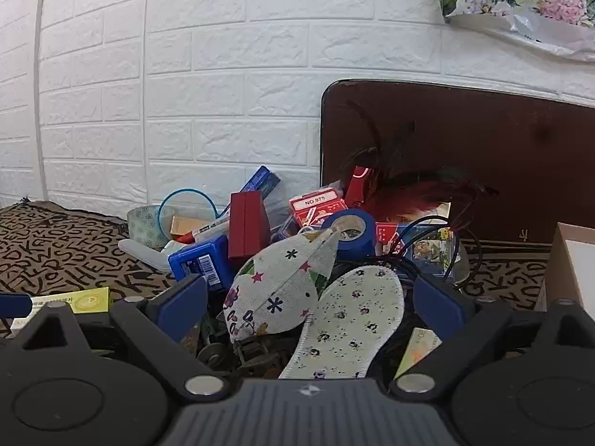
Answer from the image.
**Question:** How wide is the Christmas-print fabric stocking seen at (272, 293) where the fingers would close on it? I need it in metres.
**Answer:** 0.085 metres

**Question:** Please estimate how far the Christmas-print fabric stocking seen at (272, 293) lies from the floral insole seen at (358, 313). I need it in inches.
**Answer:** 3.3 inches

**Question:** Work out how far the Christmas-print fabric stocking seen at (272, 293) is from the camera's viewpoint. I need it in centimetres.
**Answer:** 23.8 centimetres

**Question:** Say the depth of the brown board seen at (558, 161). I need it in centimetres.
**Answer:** 44.8 centimetres

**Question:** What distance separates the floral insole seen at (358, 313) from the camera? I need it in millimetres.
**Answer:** 282 millimetres

